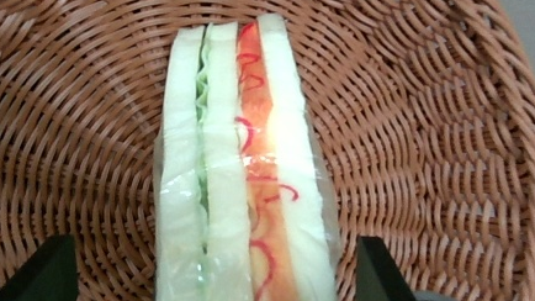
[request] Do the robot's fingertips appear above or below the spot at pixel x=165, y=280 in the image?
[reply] Above
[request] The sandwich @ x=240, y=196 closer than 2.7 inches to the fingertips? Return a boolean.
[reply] True
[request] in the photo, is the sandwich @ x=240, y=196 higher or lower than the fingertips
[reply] Higher
